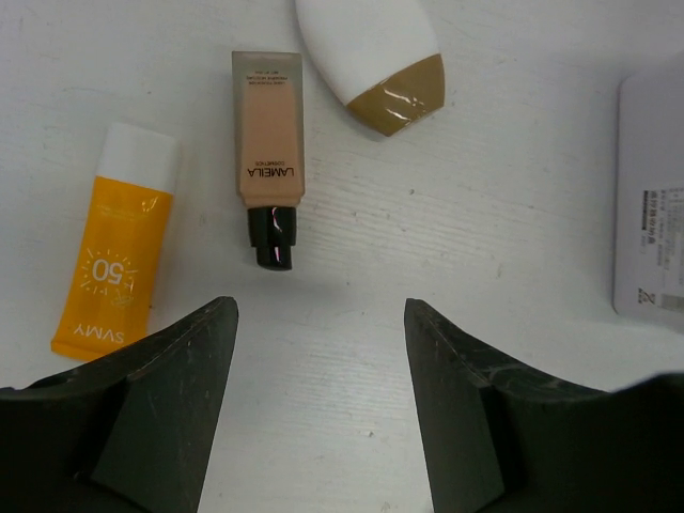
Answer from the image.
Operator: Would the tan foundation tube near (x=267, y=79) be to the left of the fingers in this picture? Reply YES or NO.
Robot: YES
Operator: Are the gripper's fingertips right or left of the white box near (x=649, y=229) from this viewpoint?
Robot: left
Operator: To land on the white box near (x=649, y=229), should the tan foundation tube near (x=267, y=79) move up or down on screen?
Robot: down
